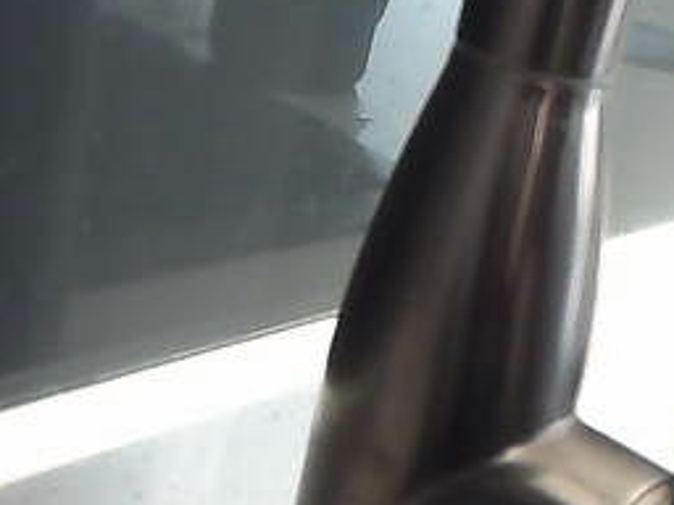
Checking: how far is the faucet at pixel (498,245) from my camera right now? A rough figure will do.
The depth is 17 cm.

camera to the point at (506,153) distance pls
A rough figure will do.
17 cm or so.

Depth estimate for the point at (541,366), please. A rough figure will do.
Its depth is about 18 cm.

